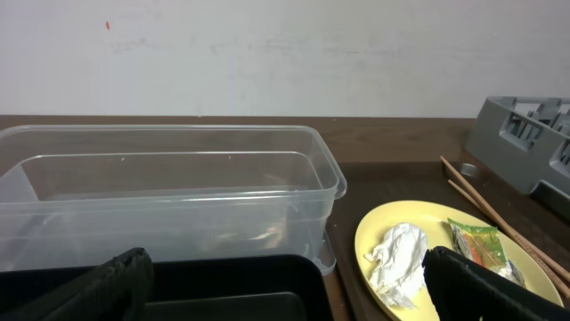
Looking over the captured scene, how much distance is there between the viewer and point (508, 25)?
23.49 inches

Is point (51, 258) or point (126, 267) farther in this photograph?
point (51, 258)

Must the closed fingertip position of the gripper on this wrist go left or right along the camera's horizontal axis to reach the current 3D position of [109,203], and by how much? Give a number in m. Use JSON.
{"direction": "left", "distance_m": 0.127}

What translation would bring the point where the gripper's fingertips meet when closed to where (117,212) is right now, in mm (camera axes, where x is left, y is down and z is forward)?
(125, 4, 117)

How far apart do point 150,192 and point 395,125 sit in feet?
1.634

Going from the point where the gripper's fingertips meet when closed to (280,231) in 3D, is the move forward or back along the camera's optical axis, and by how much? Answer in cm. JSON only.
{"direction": "forward", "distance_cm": 15.6}

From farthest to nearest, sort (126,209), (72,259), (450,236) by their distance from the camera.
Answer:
(450,236) > (72,259) > (126,209)

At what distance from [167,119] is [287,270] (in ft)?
1.395

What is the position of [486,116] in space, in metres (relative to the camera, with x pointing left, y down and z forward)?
(-0.351, -0.079, 0.506)

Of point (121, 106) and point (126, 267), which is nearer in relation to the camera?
point (126, 267)

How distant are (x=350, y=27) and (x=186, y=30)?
11.88 inches

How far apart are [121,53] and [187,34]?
0.123 metres

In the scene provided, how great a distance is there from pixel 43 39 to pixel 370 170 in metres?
0.588

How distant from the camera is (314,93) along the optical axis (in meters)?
0.603

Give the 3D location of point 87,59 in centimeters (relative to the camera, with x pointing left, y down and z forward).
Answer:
(35.6, -18.1, 51.0)

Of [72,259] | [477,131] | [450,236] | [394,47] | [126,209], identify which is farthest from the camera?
[394,47]

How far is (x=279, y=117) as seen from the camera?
614mm

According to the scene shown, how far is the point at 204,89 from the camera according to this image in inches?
22.26

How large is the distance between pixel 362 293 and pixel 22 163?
356 mm

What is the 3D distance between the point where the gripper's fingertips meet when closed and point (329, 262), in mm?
209

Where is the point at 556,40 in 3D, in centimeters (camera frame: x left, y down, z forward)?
(-59.1, -26.5, 63.2)

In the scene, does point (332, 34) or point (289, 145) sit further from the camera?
point (332, 34)

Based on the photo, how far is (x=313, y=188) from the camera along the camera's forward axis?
313 millimetres

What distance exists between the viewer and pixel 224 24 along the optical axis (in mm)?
513

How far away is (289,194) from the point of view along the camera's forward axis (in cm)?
22.8

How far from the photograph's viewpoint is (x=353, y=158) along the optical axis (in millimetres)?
488

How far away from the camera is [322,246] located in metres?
0.307
